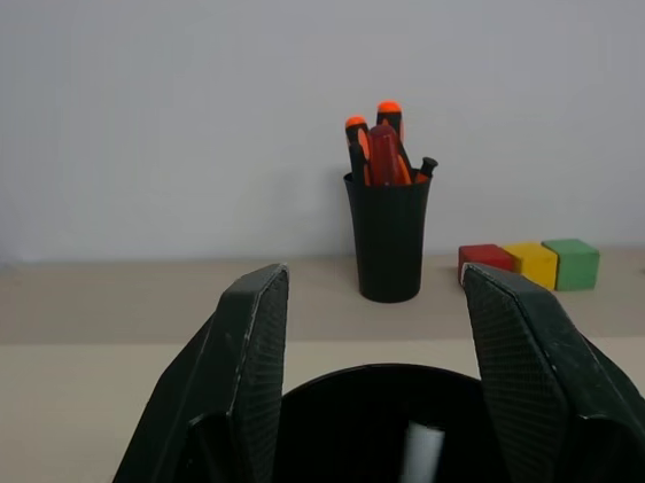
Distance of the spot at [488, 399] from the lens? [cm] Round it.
Somewhere near 9 cm.

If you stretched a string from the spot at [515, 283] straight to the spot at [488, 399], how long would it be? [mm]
It comes to 26 mm.

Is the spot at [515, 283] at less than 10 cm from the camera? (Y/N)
Y

